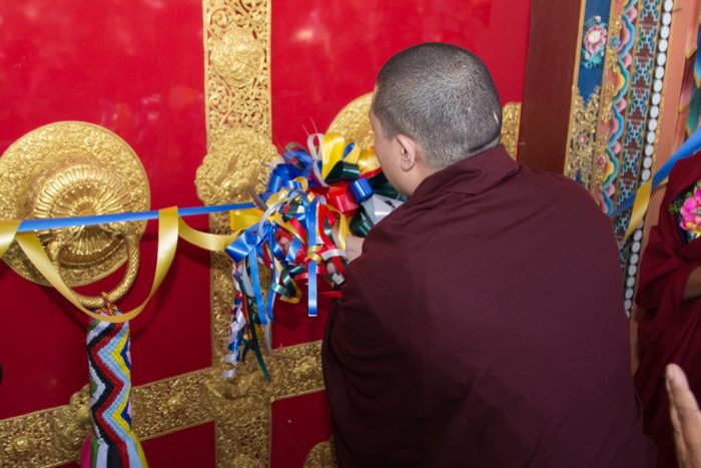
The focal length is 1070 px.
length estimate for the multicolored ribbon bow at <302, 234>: 0.47 m
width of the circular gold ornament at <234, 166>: 0.17 m
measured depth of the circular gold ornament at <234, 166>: 2.01 m
